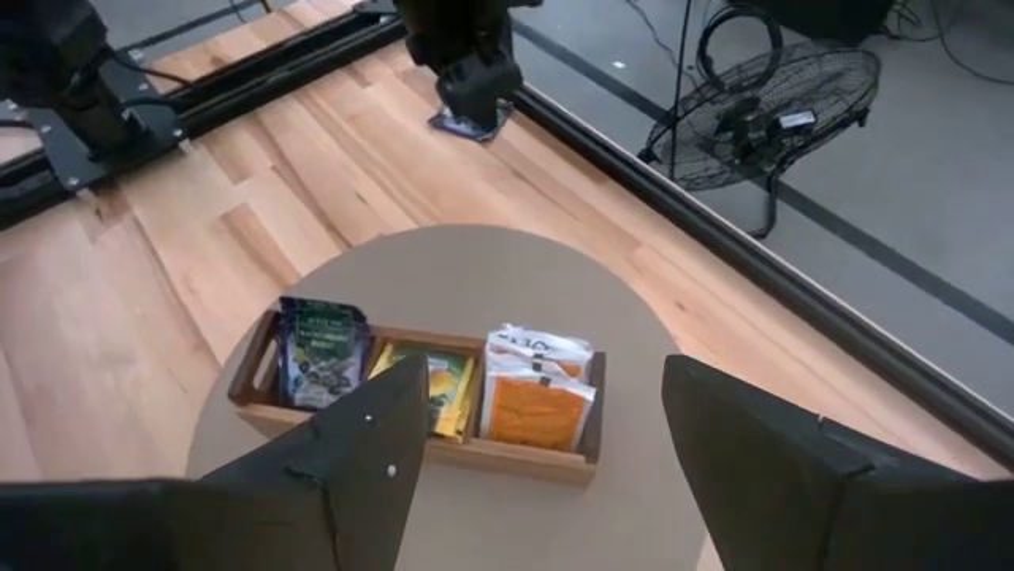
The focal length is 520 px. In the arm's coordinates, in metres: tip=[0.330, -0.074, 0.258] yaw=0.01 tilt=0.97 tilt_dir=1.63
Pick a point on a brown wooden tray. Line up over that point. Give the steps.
Brown wooden tray: at (480, 454)
Where the gripper would land: (546, 554)
Error right in the picture ~ -0.039 m
Error up in the picture ~ 0.051 m
Picture right, in the arm's axes = (cos(yaw), sin(yaw)) = (cos(0.01), sin(0.01)) = (1.000, 0.010)
Picture up, in the arm's axes = (-sin(yaw), cos(yaw)) = (-0.010, 1.000)
Move = error right * picture right + error up * picture up = -0.039 * (1.000, 0.010) + 0.051 * (-0.010, 1.000) = (-0.040, 0.051) m
Target = tip + move = (0.330, -0.074) + (-0.040, 0.051) = (0.290, -0.023) m
Distance to move = sqrt((-0.040)**2 + 0.051**2) = 0.065 m
Lined up before the move (within 0.02 m)? 0.065 >= 0.02, so no
